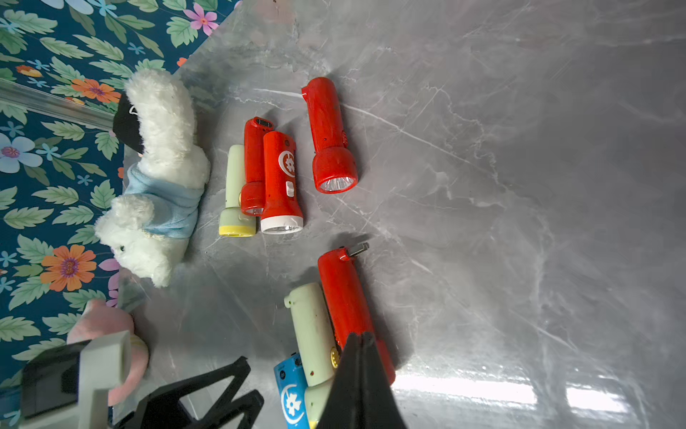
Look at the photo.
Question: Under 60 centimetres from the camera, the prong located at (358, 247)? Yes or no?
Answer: Yes.

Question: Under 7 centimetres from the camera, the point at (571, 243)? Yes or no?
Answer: No.

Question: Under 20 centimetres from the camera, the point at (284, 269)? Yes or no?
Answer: No.

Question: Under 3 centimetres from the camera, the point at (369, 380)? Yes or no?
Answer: No.

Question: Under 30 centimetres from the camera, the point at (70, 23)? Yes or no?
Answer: No.

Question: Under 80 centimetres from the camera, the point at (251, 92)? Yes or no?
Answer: Yes.

